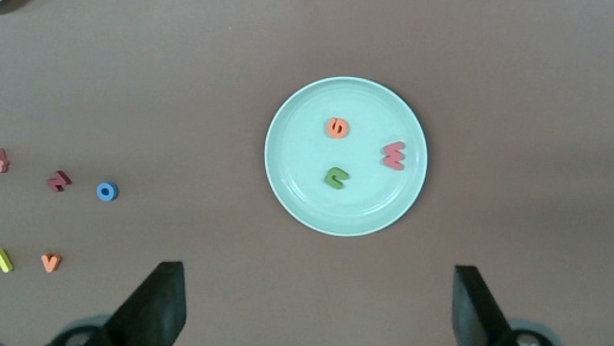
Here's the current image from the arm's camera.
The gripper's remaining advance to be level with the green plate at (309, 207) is 410mm.
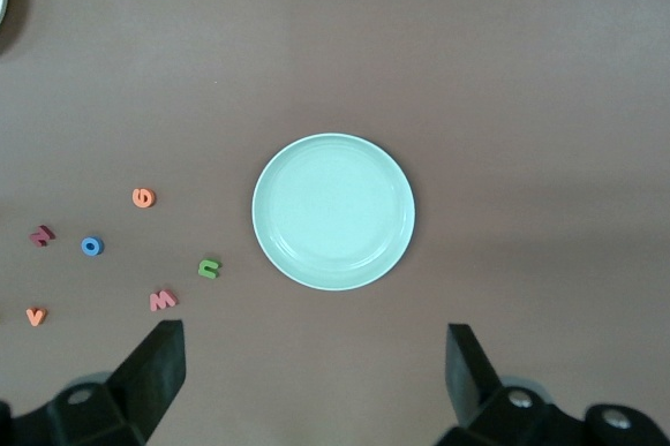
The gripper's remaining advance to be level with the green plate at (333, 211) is 399mm.
